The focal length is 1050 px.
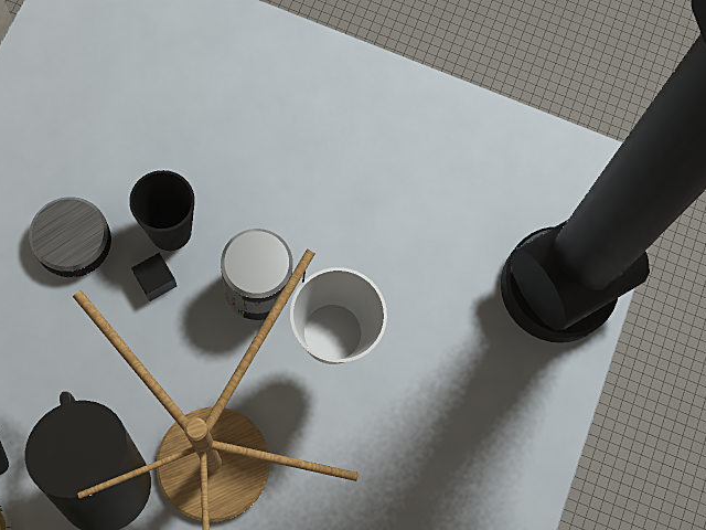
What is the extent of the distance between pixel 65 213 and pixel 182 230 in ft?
0.47

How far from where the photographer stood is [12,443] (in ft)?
3.64

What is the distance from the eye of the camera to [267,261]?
1.07 meters

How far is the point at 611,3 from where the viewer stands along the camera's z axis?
223.0cm

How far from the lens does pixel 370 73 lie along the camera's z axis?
4.133 ft

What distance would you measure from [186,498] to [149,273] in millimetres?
243

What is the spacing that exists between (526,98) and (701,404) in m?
0.69

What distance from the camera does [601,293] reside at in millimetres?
1079

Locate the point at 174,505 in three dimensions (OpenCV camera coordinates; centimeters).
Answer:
(-18.6, 25.0, 109.3)

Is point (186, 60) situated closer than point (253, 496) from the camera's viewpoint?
No

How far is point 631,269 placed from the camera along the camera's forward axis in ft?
3.55

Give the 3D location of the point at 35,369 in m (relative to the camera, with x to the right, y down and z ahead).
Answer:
(-0.343, 0.113, 1.132)

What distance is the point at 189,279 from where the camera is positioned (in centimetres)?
117.3

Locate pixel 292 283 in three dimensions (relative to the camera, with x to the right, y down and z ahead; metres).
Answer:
(-0.051, 0.015, 0.888)

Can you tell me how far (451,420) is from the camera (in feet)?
3.79

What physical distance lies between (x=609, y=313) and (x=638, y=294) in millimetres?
933

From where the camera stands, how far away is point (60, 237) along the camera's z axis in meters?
1.14

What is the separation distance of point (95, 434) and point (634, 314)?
1351 millimetres

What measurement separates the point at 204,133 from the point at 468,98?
317 mm
